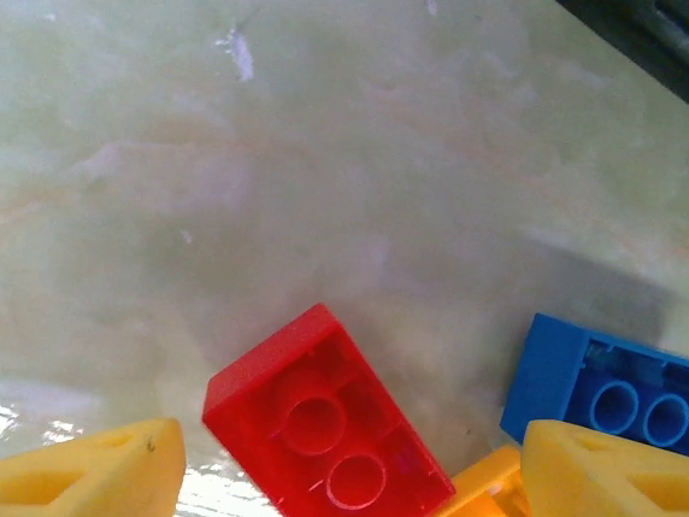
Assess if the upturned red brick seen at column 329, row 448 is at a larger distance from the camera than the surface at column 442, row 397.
Nope
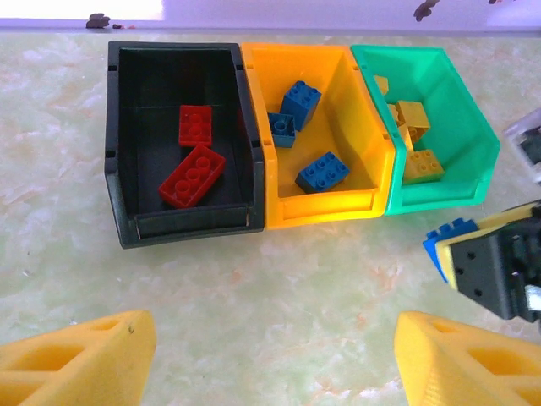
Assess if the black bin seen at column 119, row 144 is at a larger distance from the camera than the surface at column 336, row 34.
Nope
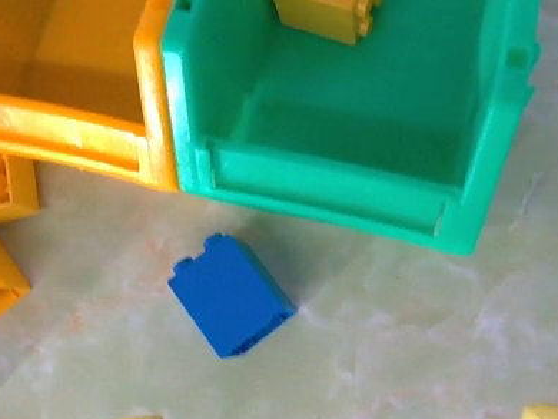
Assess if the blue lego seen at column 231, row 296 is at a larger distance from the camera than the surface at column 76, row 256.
Nope
